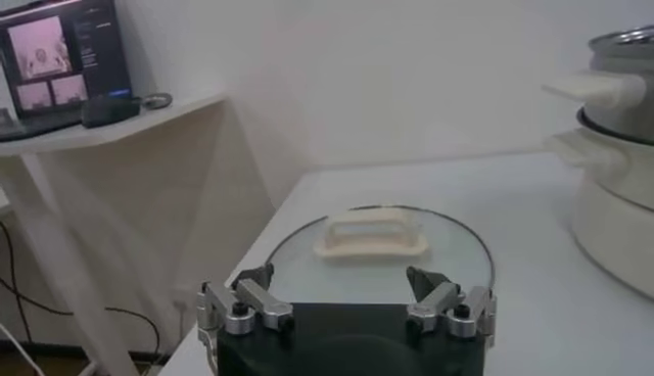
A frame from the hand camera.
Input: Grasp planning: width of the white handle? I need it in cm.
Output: 5.3
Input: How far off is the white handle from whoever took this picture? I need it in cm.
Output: 40.7
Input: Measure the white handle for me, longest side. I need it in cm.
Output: 11.3
